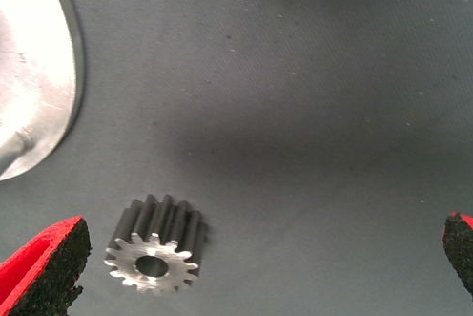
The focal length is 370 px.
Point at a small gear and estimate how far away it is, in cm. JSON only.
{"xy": [154, 248], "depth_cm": 15.5}
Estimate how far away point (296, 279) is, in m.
0.196
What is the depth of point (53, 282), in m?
0.079
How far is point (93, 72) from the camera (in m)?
0.139
